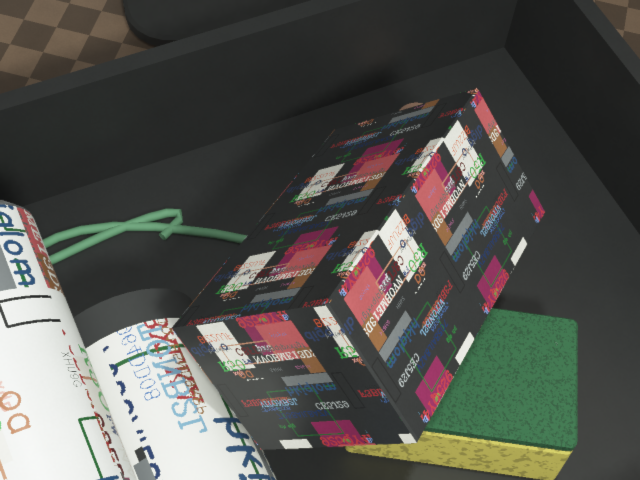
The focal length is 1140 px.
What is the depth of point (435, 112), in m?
0.442
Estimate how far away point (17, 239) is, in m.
0.400
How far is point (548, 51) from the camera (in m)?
0.582
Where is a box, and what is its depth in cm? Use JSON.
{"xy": [366, 279], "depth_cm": 37.2}
